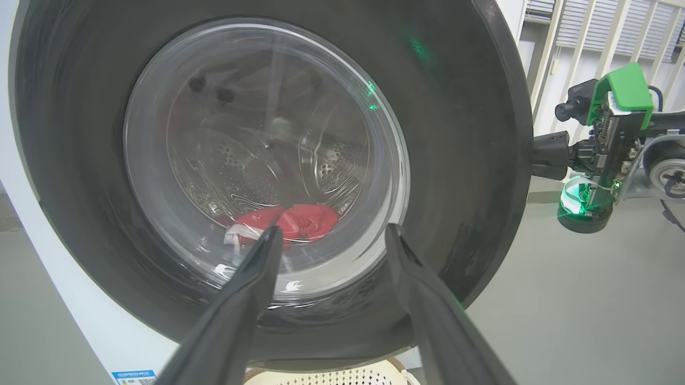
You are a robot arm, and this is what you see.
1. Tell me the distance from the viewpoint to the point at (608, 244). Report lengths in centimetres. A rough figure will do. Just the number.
106
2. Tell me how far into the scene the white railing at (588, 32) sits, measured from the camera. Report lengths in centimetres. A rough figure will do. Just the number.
125
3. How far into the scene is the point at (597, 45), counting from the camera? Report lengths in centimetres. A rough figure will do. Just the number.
129
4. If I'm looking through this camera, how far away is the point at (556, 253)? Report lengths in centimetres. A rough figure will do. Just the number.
100
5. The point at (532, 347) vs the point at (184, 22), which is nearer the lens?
point at (184, 22)
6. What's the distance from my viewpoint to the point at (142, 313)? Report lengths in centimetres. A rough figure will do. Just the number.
33
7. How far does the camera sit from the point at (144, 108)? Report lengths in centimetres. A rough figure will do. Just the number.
28
